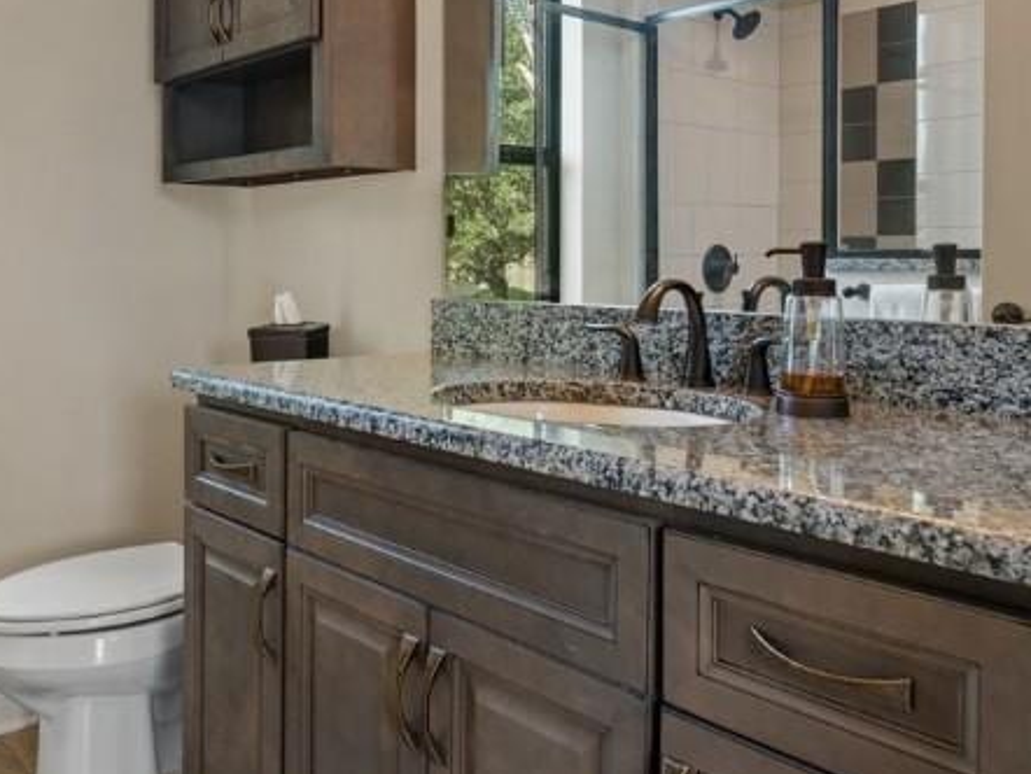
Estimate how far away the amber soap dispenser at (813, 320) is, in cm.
117.7
